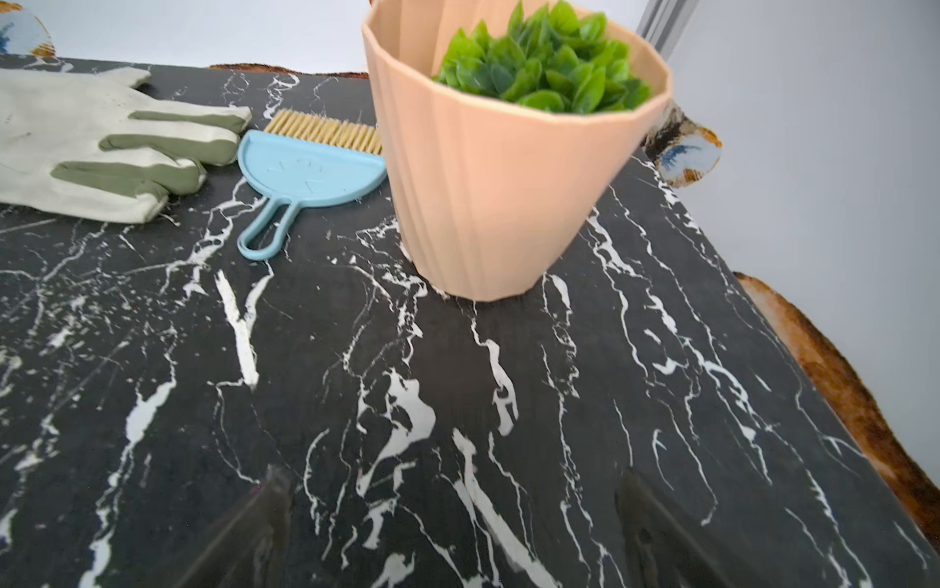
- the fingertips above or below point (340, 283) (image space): Below
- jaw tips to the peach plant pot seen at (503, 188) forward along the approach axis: 2.9 inches
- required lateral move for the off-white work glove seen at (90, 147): Left
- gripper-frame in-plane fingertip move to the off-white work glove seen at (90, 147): Left by 10.9 inches and up by 2.9 inches
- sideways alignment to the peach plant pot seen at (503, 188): Right by 0.7 inches
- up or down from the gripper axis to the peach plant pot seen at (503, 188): Up
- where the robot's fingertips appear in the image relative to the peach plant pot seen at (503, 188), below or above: Below
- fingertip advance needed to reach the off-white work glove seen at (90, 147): 8.0 inches
